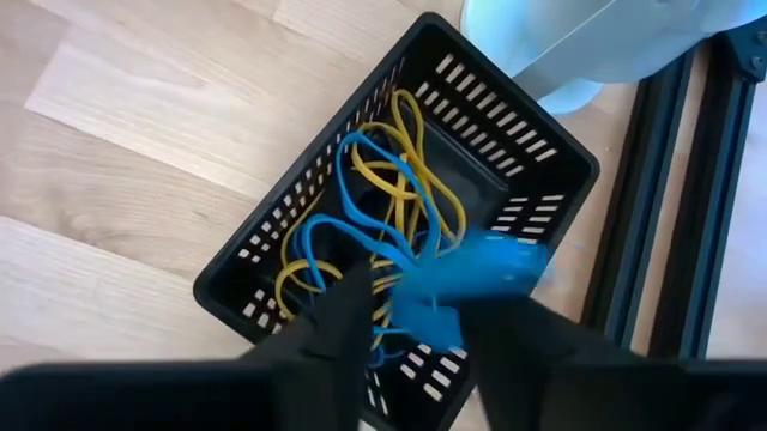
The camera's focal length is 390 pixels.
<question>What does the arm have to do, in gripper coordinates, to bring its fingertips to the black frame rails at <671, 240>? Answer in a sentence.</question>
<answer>Move the gripper 18.6 cm right, 5.3 cm down and 14.4 cm forward.</answer>
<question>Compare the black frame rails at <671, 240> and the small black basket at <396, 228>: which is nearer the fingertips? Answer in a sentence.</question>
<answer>Closer one's the small black basket.</answer>
